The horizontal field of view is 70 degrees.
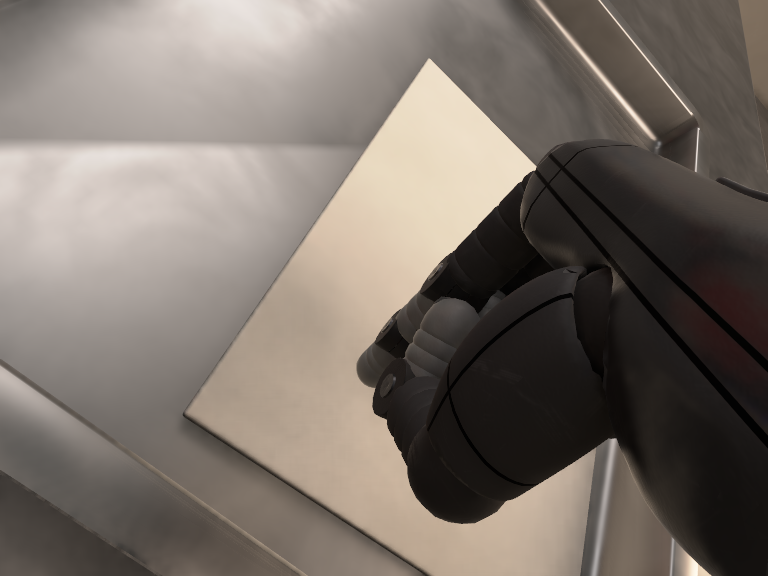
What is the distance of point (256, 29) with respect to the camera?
222 mm

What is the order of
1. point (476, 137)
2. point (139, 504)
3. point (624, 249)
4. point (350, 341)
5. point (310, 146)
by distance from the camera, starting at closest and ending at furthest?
1. point (624, 249)
2. point (139, 504)
3. point (350, 341)
4. point (310, 146)
5. point (476, 137)

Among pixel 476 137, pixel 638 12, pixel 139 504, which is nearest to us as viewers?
pixel 139 504

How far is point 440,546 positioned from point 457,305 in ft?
0.32

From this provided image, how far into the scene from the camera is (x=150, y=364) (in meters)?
0.15

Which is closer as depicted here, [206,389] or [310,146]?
[206,389]

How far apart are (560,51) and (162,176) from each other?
1.067ft

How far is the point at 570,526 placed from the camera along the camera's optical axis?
0.22 metres

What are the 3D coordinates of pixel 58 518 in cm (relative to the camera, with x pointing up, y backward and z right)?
(-5.5, -13.1, -7.8)

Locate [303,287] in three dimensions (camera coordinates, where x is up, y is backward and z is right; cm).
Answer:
(0.0, -18.5, -2.7)

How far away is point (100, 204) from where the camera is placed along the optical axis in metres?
0.16

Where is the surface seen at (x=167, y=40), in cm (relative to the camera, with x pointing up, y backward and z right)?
(8.8, -19.4, -7.7)

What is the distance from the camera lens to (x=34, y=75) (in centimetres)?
16.1

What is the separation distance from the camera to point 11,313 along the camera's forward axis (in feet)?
0.45

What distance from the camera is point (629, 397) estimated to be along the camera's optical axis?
2.53 inches

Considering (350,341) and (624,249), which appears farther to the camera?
(350,341)

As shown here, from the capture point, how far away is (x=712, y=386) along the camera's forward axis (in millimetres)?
54

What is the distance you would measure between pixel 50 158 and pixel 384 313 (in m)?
0.12

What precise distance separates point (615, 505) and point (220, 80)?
23.3 centimetres

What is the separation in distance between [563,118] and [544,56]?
0.05m

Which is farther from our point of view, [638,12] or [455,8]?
[638,12]

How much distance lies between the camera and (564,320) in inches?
2.93

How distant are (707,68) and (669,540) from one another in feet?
2.07
